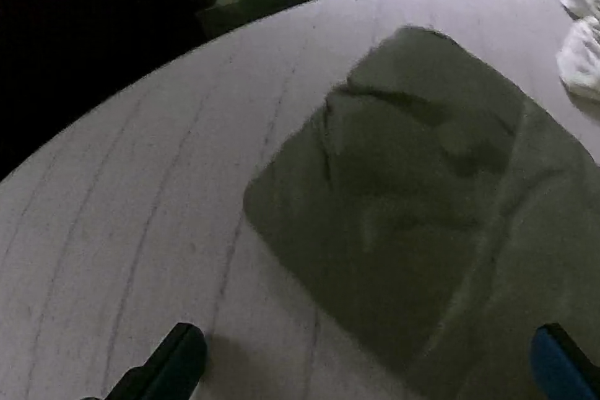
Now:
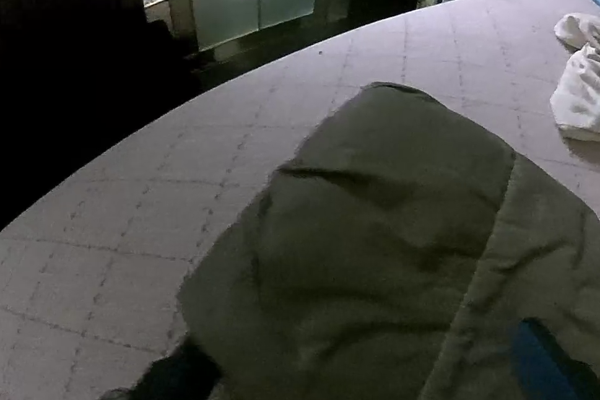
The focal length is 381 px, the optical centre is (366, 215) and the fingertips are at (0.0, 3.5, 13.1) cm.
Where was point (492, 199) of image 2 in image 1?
[511, 129]
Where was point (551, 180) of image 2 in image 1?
[557, 125]
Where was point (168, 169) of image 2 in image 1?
[222, 88]
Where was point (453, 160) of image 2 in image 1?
[480, 94]
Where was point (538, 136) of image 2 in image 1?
[546, 88]
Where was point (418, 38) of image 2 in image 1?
out of view
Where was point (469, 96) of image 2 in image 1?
[488, 47]
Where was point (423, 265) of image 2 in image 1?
[460, 173]
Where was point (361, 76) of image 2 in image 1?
[394, 20]
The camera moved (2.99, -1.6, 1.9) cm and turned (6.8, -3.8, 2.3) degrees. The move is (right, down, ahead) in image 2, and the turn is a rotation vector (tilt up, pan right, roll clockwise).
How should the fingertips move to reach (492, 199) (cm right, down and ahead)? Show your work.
Match in image 1: (511, 129)
Lens distortion: too large to triangulate
Depth ≈ 13.8 cm
Right of the camera = (x − centre x) × depth / focal length = (492 − 366) × 13.8 / 381 = 4.6 cm
Down from the camera = (y − centre y) × depth / focal length = (199 − 215) × 13.8 / 381 = -0.6 cm
Offset = (right, down, depth) − fingertips = (4.6, -0.6, 13.8) − (0.0, 3.5, 13.1) = (4.6, -4.1, 0.7) cm
Between the fingers? no
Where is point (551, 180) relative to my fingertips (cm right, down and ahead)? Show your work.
Match in image 1: (557, 125)
Lens distortion: too large to triangulate
Depth ≈ 15.2 cm
Right of the camera ≈ 8.1 cm
Down from the camera ≈ -1.5 cm
Offset = (right, down, depth) − fingertips = (8.1, -1.5, 15.2) − (0.0, 3.5, 13.1) = (8.1, -5.0, 2.1) cm
Between the fingers? no
